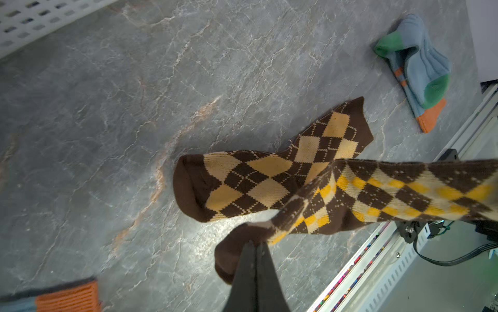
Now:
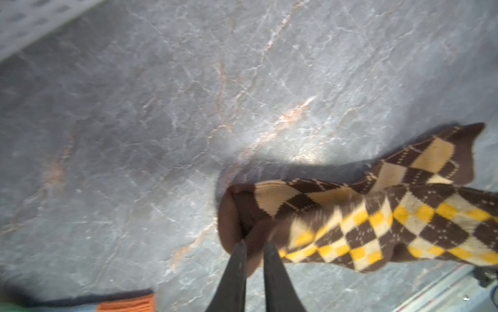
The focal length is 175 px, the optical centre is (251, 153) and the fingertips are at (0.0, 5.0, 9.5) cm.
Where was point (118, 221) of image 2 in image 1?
[57, 211]
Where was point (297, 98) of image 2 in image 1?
[207, 97]
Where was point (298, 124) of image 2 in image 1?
[211, 117]
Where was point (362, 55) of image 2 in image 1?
[251, 65]
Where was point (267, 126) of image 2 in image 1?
[185, 120]
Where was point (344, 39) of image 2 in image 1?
[234, 55]
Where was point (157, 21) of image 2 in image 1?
[86, 50]
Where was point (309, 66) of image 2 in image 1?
[211, 75]
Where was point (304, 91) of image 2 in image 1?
[211, 92]
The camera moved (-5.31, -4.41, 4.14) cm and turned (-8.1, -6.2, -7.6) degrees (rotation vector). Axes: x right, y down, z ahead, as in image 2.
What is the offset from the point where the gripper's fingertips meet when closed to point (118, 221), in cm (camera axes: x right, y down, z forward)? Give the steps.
In image 1: (57, 211)
Lens distortion: small
With the camera's turn undone = (57, 211) rotated by (8.1, 6.2, 7.6) degrees = (95, 159)
Disparity in y = 159 − 221 = -62 px
Pixels from centre = 159 − 153 = 6 px
Depth = (focal length × move down − pixels from centre × move ahead) / disparity = (175 × (-4.41) − 6 × 4.14) / (-62) = (-771.75 − 24.84) / (-62) = -796.59 / (-62) = 12.8 cm
Right of the camera ≈ -9.7 cm
Down from the camera ≈ 4.7 cm
From the fingertips = (right, down, depth) − fingertips = (-9.7, 4.7, 12.8) − (0.0, 5.0, 9.5) = (-9.7, -0.3, 3.3) cm
Between the fingers? no
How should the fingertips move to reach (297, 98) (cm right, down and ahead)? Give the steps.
In image 1: (207, 97)
Lens distortion: small
With the camera's turn undone = (207, 97) rotated by (8.1, 6.2, 7.6) degrees = (234, 65)
Disparity in x = 234 − 297 = -63 px
Pixels from centre = 234 − 251 = -17 px
Depth = (focal length × move right − pixels from centre × move ahead) / disparity = (175 × (-5.31) − (-17) × 4.14) / (-63) = (-929.25 − (-70.38)) / (-63) = -858.87 / (-63) = 13.6 cm
Right of the camera ≈ 3.6 cm
Down from the camera ≈ -4.0 cm
From the fingertips = (right, down, depth) − fingertips = (3.6, -4.0, 13.6) − (0.0, 5.0, 9.5) = (3.6, -9.0, 4.1) cm
Between the fingers? no
